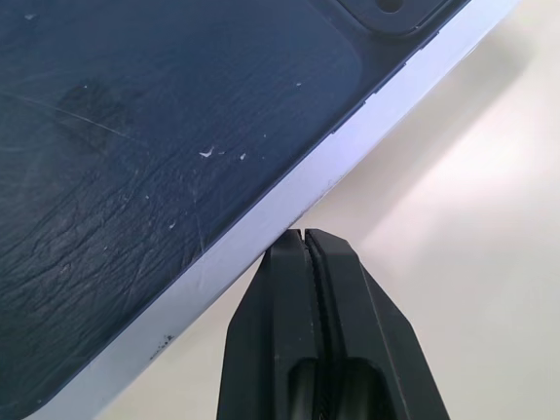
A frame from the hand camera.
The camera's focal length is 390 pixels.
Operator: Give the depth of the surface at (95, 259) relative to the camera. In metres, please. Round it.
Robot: About 0.09 m.
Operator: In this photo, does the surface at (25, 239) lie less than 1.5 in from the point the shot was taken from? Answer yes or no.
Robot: No
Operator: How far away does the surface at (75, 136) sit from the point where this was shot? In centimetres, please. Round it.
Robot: The surface at (75, 136) sits about 9 cm away.
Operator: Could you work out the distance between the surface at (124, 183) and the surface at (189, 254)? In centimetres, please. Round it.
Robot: Somewhere around 2 cm.
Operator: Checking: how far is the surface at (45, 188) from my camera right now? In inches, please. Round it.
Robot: 3 in, roughly.
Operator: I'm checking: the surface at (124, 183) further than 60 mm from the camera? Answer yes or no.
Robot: Yes
